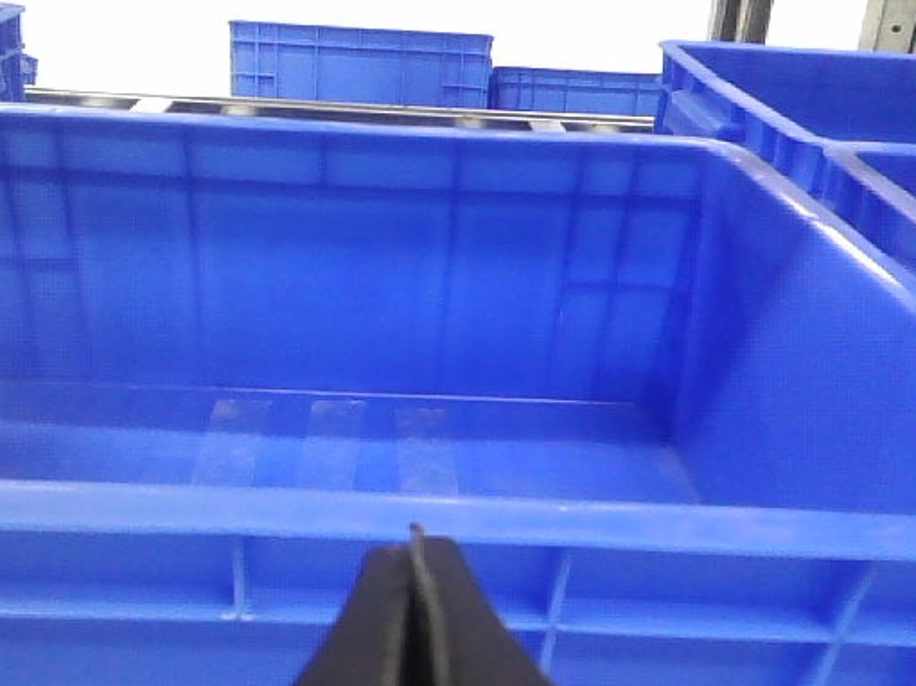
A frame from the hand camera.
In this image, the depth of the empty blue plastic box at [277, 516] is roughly seventeen centimetres.
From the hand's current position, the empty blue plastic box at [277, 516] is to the left.
